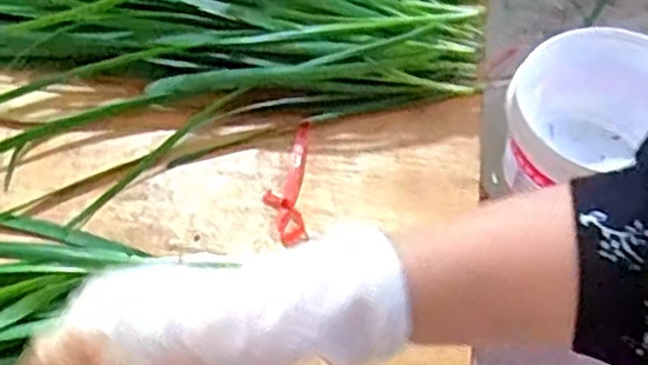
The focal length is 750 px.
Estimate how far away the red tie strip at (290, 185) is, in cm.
45.9
